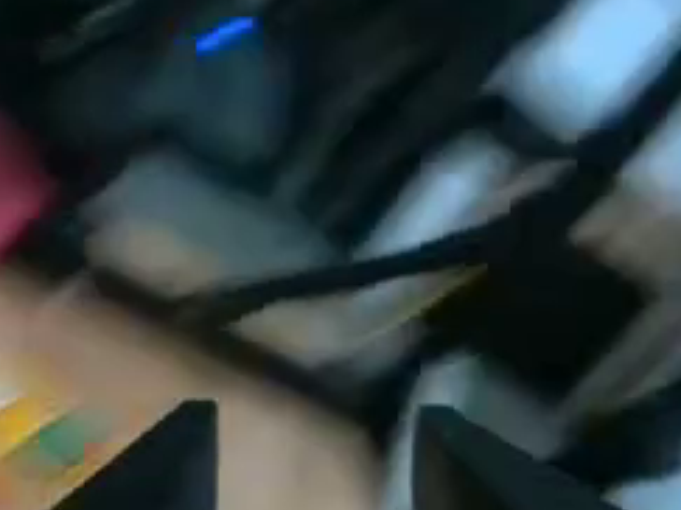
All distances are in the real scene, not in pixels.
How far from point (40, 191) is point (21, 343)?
0.404 ft

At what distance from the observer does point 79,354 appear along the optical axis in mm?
679

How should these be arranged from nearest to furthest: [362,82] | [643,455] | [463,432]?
[463,432] < [362,82] < [643,455]

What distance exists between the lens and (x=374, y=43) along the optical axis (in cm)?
40.2

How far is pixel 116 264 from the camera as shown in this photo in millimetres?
779

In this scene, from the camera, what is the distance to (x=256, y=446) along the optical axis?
2.413ft

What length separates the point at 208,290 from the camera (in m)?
0.79

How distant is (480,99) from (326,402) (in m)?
0.49

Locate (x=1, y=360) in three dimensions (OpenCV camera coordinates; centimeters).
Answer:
(-23.7, 7.3, 60.7)

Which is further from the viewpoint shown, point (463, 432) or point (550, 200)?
point (550, 200)

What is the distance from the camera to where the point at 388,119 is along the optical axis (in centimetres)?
41.0

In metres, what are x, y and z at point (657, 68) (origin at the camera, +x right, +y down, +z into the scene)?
(0.241, -0.143, 0.738)

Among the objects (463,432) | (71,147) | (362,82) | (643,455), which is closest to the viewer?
(463,432)

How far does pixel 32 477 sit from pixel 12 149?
30.3 cm

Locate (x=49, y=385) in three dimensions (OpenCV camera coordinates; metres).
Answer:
(-0.207, 0.092, 0.621)

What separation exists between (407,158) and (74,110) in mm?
344

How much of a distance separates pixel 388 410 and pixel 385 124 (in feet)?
1.57

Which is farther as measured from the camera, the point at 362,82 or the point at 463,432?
the point at 362,82

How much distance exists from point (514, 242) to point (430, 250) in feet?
0.23

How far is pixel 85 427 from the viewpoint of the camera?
1.996 ft

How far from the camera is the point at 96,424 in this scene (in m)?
0.62

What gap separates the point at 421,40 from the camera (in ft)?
1.32
